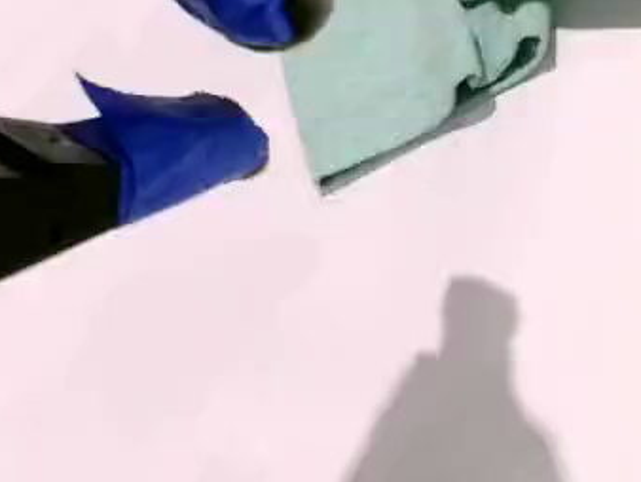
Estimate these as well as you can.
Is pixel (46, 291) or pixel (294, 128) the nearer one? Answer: Pixel (294, 128).
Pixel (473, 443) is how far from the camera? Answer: 6.1 inches.
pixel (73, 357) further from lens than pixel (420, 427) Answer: Yes.
